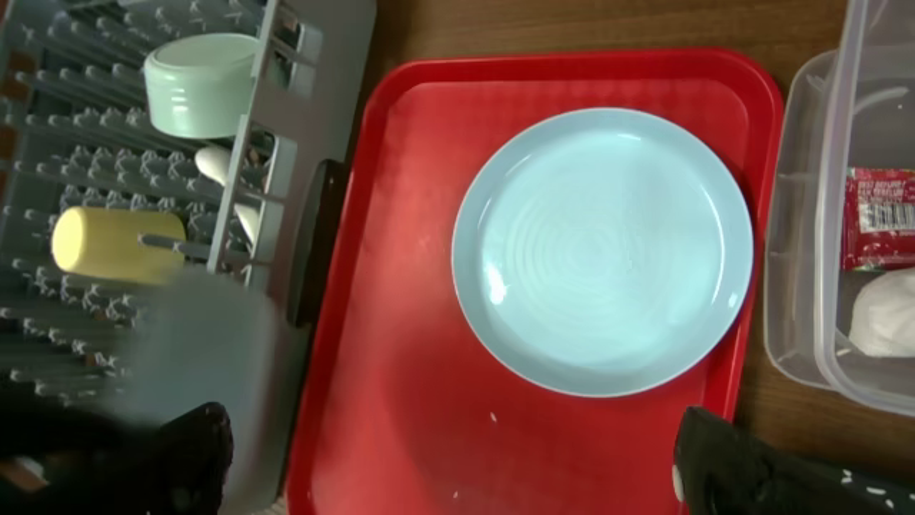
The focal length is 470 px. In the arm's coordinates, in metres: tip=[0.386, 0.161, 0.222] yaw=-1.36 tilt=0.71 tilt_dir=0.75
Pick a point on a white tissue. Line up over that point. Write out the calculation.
White tissue: pixel (881, 335)
Where the gripper would land: (596, 364)
Gap right in the image ≈ 0.135 m
Gap up in the image ≈ 0.018 m
Image right, in the arm's axes = (cos(yaw), sin(yaw)) = (cos(-1.36), sin(-1.36)) = (0.209, -0.978)
Image up, in the arm's axes = (-sin(yaw), cos(yaw)) = (0.978, 0.209)
Move = gap right × image right + gap up × image up = 0.135 × (0.209, -0.978) + 0.018 × (0.978, 0.209) = (0.046, -0.128) m
New position = tip + move = (0.386, 0.161) + (0.046, -0.128) = (0.432, 0.033) m
Distance to move = √(0.046² + (-0.128)²) = 0.136 m
Lined up already (within 0.02 m)? 0.136 ≥ 0.02, so no
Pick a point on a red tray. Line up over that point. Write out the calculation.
Red tray: pixel (433, 435)
Where the gripper would land: (596, 364)
Gap right in the image ≈ -0.119 m
Gap up in the image ≈ -0.055 m
Image right, in the arm's axes = (cos(yaw), sin(yaw)) = (cos(-1.36), sin(-1.36)) = (0.209, -0.978)
Image up, in the arm's axes = (-sin(yaw), cos(yaw)) = (0.978, 0.209)
Move = gap right × image right + gap up × image up = -0.119 × (0.209, -0.978) + (-0.055) × (0.978, 0.209) = (-0.079, 0.105) m
New position = tip + move = (0.386, 0.161) + (-0.079, 0.105) = (0.307, 0.266) m
Distance to move = √((-0.079)² + 0.105²) = 0.131 m
Lined up already (within 0.02 m)? 0.131 ≥ 0.02, so no
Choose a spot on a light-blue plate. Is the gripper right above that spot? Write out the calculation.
Light-blue plate: pixel (602, 245)
Where the gripper would land: (596, 364)
Gap right in the image ≈ 0.007 m
Gap up in the image ≈ 0.077 m
Image right, in the arm's axes = (cos(yaw), sin(yaw)) = (cos(-1.36), sin(-1.36)) = (0.209, -0.978)
Image up, in the arm's axes = (-sin(yaw), cos(yaw)) = (0.978, 0.209)
Move = gap right × image right + gap up × image up = 0.007 × (0.209, -0.978) + 0.077 × (0.978, 0.209) = (0.077, 0.009) m
New position = tip + move = (0.386, 0.161) + (0.077, 0.009) = (0.463, 0.170) m
Distance to move = √(0.077² + 0.009²) = 0.078 m
Lined up (within 0.02 m)? 0.078 ≥ 0.02, so no
